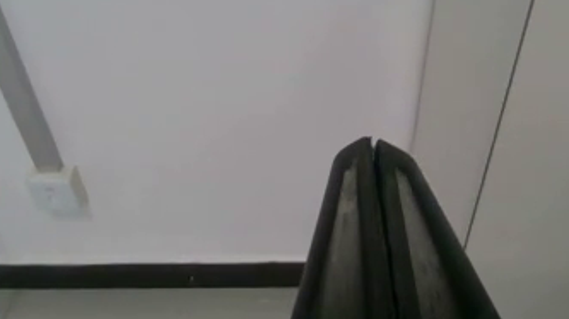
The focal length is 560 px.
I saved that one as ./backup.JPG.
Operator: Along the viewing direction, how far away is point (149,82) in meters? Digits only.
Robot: 0.732
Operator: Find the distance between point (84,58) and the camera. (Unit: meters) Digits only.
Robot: 0.715
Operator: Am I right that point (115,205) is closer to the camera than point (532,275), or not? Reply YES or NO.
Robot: NO.
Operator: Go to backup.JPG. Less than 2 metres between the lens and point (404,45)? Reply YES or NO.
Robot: YES.
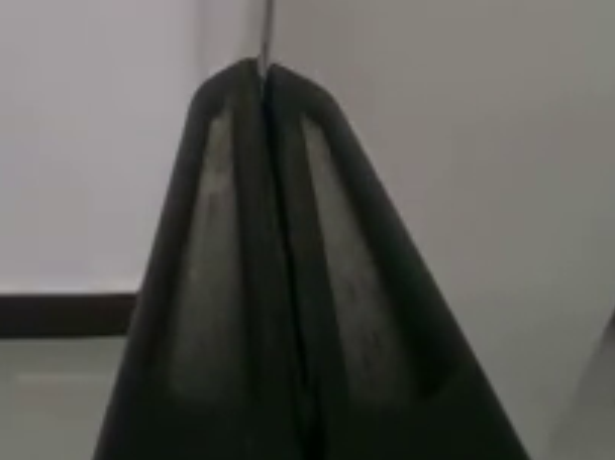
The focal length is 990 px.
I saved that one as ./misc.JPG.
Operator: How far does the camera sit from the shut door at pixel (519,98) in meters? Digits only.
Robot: 0.472
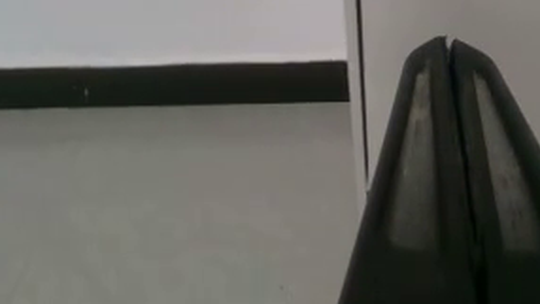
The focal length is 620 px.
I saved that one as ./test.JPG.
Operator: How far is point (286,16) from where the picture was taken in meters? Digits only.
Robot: 0.727
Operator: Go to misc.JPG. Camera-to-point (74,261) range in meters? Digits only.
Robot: 0.910
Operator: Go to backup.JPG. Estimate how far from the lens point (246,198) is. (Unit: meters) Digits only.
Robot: 0.864
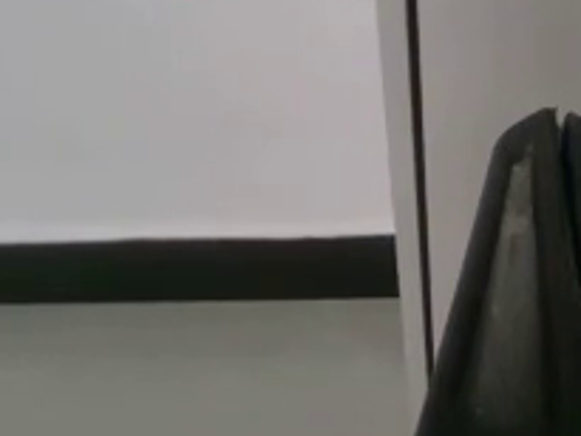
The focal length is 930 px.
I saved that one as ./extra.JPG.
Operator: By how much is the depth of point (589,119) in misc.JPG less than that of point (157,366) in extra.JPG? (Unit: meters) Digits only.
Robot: 0.221
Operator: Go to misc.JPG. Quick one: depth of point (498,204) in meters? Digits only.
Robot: 0.529
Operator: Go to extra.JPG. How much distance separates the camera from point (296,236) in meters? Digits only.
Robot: 0.700
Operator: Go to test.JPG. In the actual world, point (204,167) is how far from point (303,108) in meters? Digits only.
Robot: 0.140
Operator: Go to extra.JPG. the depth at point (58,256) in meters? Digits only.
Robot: 0.736
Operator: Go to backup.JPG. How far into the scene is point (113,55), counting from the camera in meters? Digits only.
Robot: 0.709
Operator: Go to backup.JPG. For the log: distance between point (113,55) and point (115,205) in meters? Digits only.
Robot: 0.267
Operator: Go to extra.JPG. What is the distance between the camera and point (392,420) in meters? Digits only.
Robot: 0.654
